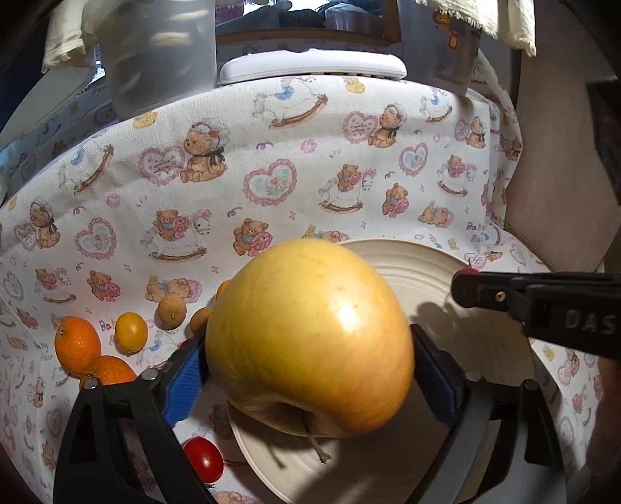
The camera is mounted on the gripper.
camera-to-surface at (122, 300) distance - 15.1 cm.
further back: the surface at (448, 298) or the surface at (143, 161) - The surface at (448, 298).
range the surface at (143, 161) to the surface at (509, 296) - 21.1 cm.
